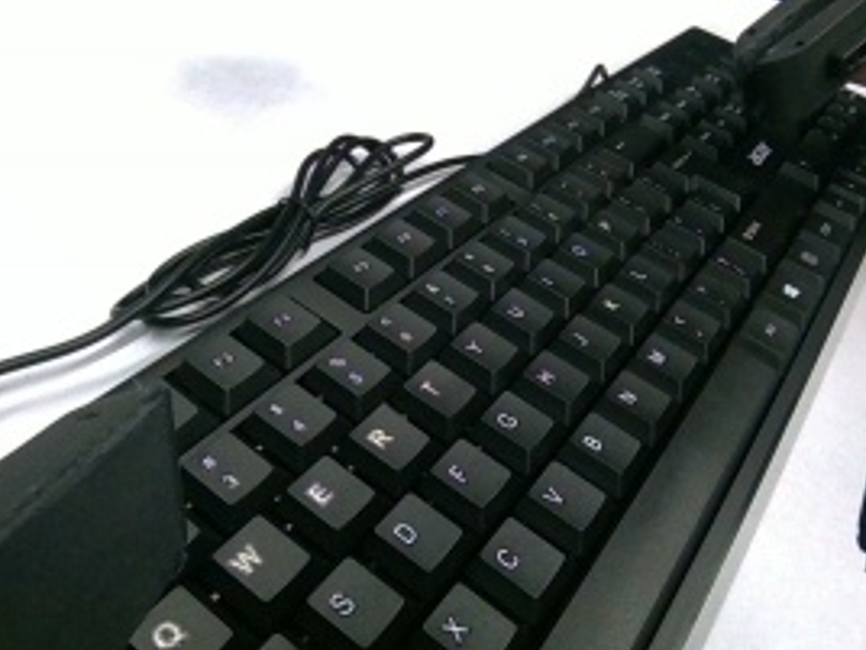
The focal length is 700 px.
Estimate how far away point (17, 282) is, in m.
0.196
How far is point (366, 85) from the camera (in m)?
0.311
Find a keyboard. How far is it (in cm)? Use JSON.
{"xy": [479, 415], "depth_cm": 16.8}
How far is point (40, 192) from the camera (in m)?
0.225
